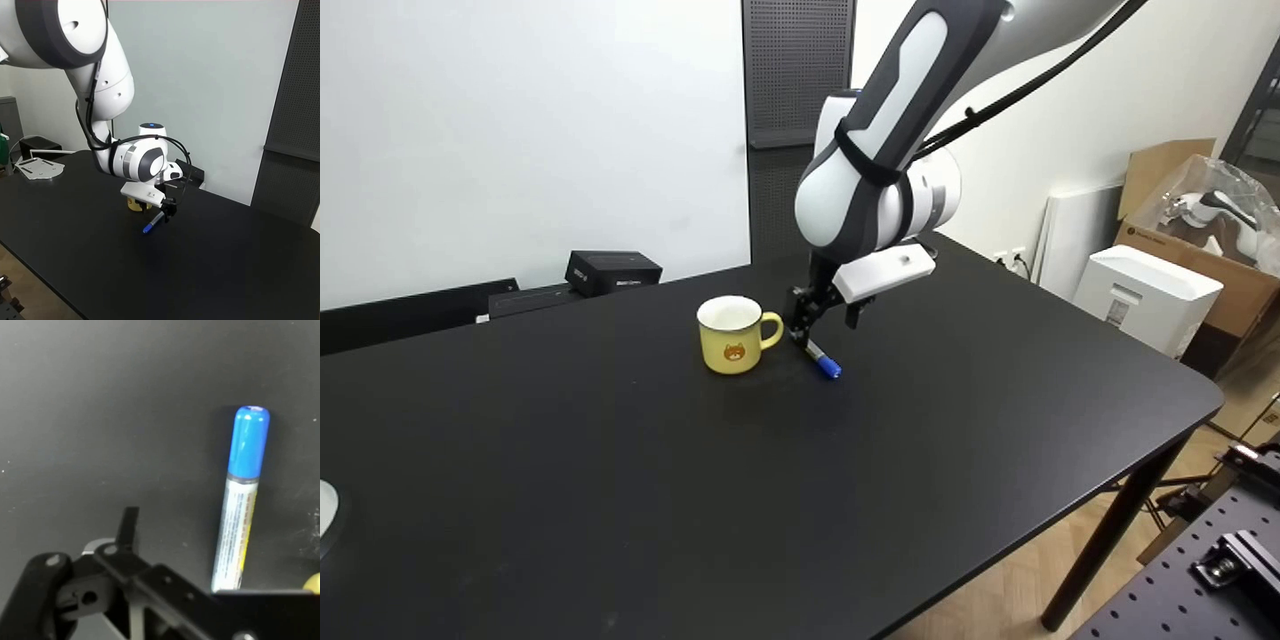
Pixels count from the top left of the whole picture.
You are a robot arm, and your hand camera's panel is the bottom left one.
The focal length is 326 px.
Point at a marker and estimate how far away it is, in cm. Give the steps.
Position in the image: (240, 506)
Edge pixels: (224, 497), (255, 502)
Span in the image = √((255 − 224)² + (502 − 497)²) = 31 px
Actual span ≈ 1.8 cm
Distance = focal length × actual span / span in the image = 326 × 1.8 / 31 = 18.9 cm
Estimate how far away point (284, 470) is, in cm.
19.4
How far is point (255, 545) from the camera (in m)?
0.217
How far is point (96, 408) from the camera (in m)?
0.178
